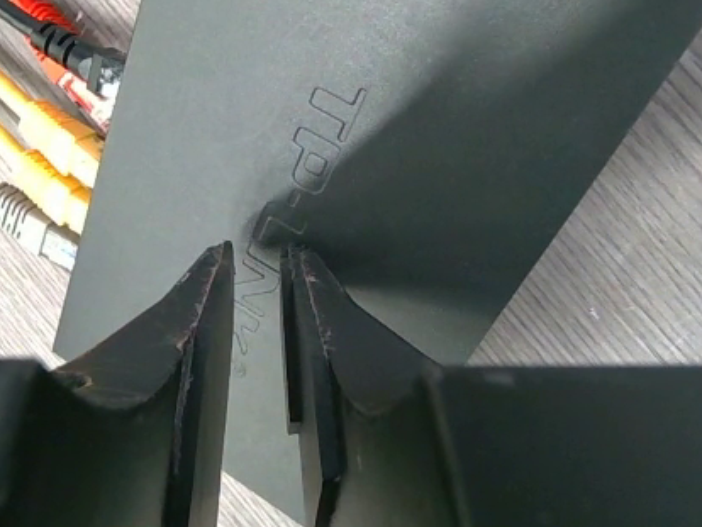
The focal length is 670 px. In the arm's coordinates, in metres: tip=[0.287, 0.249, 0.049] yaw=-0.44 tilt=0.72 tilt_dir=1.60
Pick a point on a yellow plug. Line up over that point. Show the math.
Yellow plug: pixel (70, 144)
Where the gripper would land: (266, 258)
Offset right in the image ≈ -0.064 m
Offset up in the image ≈ 0.019 m
Image right, in the arm's axes = (cos(yaw), sin(yaw)) = (cos(-0.44), sin(-0.44)) = (0.905, -0.426)
Image up, in the arm's axes = (-sin(yaw), cos(yaw)) = (0.426, 0.905)
Move = offset right × image right + offset up × image up = -0.064 × (0.905, -0.426) + 0.019 × (0.426, 0.905) = (-0.050, 0.044) m
New position = tip + move = (0.287, 0.249) + (-0.050, 0.044) = (0.237, 0.293) m
Length of the move = √((-0.050)² + 0.044²) = 0.067 m
Already lined up (within 0.02 m)? 0.067 ≥ 0.02, so no
